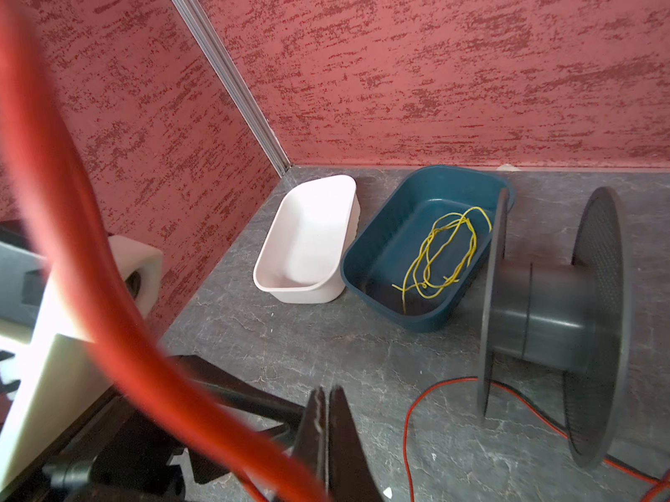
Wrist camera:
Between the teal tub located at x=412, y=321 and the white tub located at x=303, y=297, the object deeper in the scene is the white tub.
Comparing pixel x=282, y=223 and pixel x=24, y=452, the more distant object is pixel x=282, y=223.
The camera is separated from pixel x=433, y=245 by 17.8 in.
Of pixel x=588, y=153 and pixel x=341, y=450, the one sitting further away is pixel x=588, y=153.
